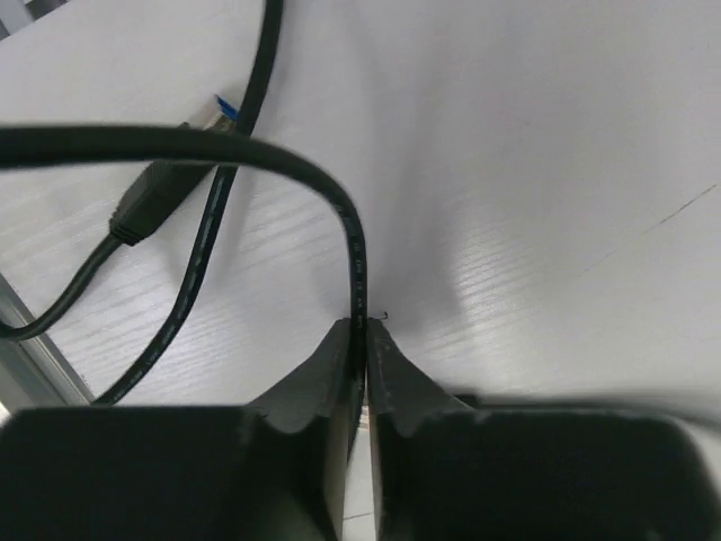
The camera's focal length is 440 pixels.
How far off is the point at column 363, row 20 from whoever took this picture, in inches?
4.6 inches
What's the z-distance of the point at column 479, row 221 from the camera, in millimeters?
134 millimeters
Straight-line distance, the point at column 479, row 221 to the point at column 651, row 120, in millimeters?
55 millimeters
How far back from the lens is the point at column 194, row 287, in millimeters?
148 millimeters
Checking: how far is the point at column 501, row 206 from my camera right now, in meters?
0.132 meters
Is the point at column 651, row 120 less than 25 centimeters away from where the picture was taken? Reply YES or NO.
YES
